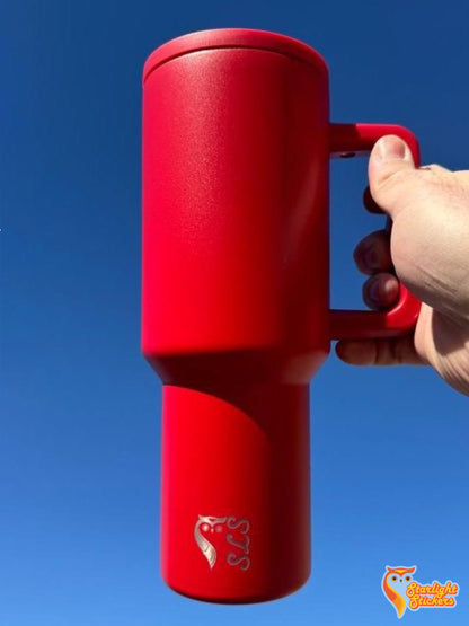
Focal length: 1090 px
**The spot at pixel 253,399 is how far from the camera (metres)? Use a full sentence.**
The distance from the camera to the spot at pixel 253,399 is 0.509 m.

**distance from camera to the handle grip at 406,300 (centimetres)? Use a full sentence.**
The handle grip at 406,300 has a depth from the camera of 55.8 cm.

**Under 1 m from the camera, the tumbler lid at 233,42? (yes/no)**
Yes

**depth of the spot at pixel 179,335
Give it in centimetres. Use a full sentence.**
The camera sees the spot at pixel 179,335 at a depth of 50.4 cm.

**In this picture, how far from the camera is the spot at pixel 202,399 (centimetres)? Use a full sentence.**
From the lens, the spot at pixel 202,399 is about 51.1 cm away.

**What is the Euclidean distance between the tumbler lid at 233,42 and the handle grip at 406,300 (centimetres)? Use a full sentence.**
The Euclidean distance from the tumbler lid at 233,42 to the handle grip at 406,300 measures 15.7 cm.

